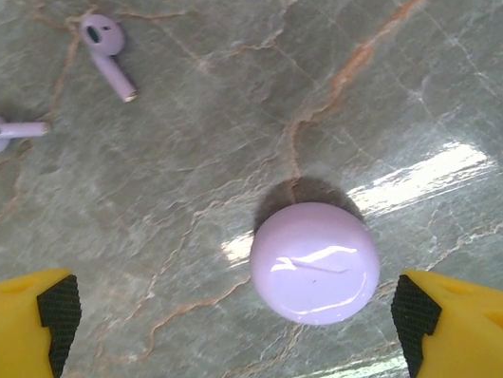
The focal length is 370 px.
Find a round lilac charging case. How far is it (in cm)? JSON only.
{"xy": [313, 258], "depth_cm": 13.5}
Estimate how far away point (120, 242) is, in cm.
16.7
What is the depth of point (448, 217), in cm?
14.3
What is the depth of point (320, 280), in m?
0.137
